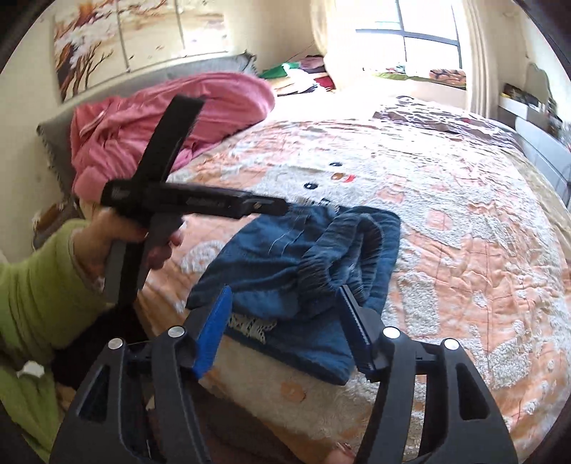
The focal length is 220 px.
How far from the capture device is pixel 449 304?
0.176m

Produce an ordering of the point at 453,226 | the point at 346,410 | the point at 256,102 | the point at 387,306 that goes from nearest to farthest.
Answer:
the point at 346,410, the point at 387,306, the point at 453,226, the point at 256,102

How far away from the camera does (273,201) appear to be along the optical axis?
197 millimetres

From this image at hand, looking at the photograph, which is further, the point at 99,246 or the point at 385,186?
the point at 385,186

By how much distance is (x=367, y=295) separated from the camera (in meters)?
0.186

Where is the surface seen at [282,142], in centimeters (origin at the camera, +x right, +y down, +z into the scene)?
(-0.5, -30.3, 67.4)

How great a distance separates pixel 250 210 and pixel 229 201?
0.102ft

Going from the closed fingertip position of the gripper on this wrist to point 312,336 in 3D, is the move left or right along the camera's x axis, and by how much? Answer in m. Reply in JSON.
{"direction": "right", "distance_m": 0.022}

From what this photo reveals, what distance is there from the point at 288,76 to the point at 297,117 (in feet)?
4.501

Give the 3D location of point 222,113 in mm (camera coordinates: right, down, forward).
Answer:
(-264, -522, 817)

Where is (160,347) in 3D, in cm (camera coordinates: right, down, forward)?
(-4.7, 4.3, 6.5)

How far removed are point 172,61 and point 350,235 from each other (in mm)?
2203

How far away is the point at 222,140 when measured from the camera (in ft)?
2.897

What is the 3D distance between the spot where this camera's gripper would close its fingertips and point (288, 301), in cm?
5.3

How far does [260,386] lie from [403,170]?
0.464 metres

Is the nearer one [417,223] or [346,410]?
[346,410]

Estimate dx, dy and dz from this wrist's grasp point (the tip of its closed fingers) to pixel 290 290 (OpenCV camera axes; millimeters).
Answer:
(5, 11, 54)

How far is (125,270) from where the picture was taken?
0.163m

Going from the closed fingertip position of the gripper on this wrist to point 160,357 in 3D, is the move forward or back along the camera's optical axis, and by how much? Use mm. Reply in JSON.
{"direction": "back", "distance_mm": 69}

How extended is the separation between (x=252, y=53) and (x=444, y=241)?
109.43 inches

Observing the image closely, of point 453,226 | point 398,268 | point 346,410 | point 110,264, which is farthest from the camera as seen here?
point 453,226

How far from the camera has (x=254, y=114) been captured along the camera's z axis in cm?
92.3

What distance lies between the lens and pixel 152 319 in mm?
245

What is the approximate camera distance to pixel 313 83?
190.7 cm

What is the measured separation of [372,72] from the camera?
2.069m

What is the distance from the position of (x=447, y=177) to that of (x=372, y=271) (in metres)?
0.343
